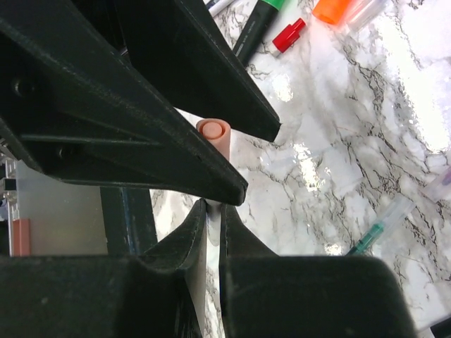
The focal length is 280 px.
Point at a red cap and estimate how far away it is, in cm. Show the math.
Pixel: (289, 35)
Opposite edges: (277, 47), (303, 21)
Span in pixels = √((303 - 277)² + (47 - 21)²) = 37 px
Physical span ≈ 3.3 cm
Distance from the camera = focal length · physical span / span in pixels = 280 · 3.3 / 37 = 25.0 cm
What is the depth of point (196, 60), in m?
0.11
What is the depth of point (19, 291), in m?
0.03
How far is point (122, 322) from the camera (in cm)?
3.1
